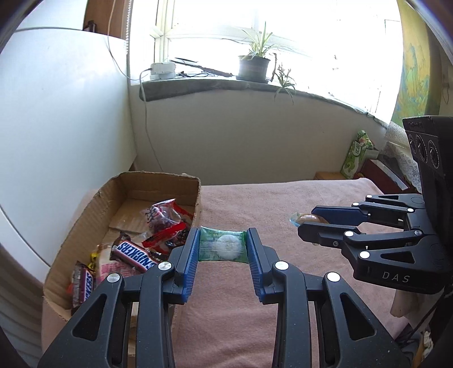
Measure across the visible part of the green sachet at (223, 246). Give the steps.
Physical size ≈ 2.2 cm
Opposite edges: (223, 261), (224, 230)
Size in the image = √((224 - 223)² + (261 - 230)²) = 31 px
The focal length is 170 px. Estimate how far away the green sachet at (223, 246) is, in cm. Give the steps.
Depth = focal length · physical size / size in the image = 170 · 2.2 / 31 = 12.1 cm
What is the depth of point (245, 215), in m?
0.305
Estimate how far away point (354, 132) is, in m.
0.784
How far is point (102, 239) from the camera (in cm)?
23.1
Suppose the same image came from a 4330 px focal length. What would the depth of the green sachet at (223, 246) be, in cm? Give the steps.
Depth = focal length · physical size / size in the image = 4330 · 2.2 / 31 = 307.3 cm
